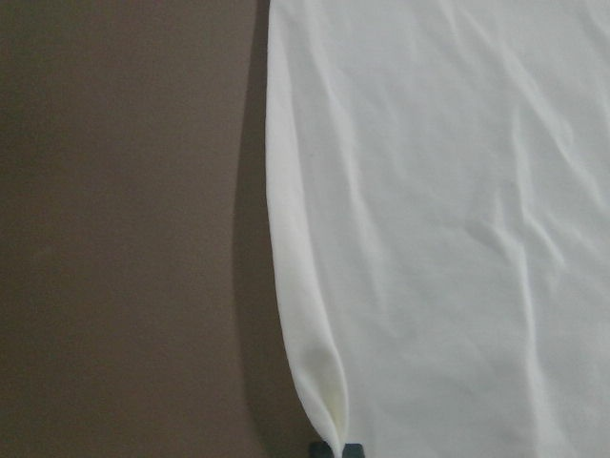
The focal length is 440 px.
From the camera's viewpoint, the farther of the spot at column 412, row 209 and the spot at column 192, row 317 is the spot at column 412, row 209.
Along the camera's viewing axis, the spot at column 456, row 132 is 219 millimeters out.
Relative to the camera, the spot at column 178, row 98 sits at a depth of 184 millimeters.
In this image, the depth of the spot at column 69, row 254 is roughly 161 millimeters.
Seen from the camera, the spot at column 209, row 302 lies at a depth of 171 millimeters.
The spot at column 552, row 359 is at a depth of 210 millimeters.
The Euclidean distance from the spot at column 552, row 359 to the spot at column 192, row 317 measures 168 millimeters.
The spot at column 69, row 254 lies at a distance from the spot at column 412, row 209 of about 143 millimeters.
